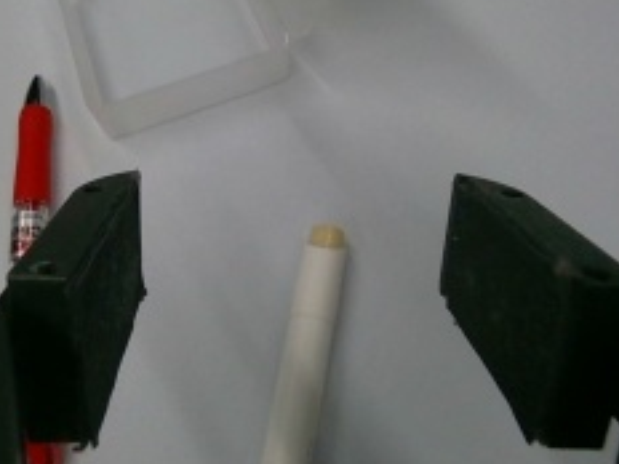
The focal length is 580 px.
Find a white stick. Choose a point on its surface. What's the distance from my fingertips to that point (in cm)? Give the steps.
Where the fingertips would meet: pixel (282, 204), depth ≈ 11.2 cm
White stick: pixel (305, 364), depth ≈ 15.7 cm
Forward = object depth − fingertip depth = 15.7 − 11.2 = 4.5 cm
Right of the fingertips ≈ 1.0 cm
Down from the fingertips ≈ 4.6 cm
Straight-line distance = √(forward² + right² + down²) = √(4.5² + 1.0² + 4.6²) = 6.5 cm
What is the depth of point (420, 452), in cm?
15.1
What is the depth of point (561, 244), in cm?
7.6
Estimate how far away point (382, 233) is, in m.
0.180
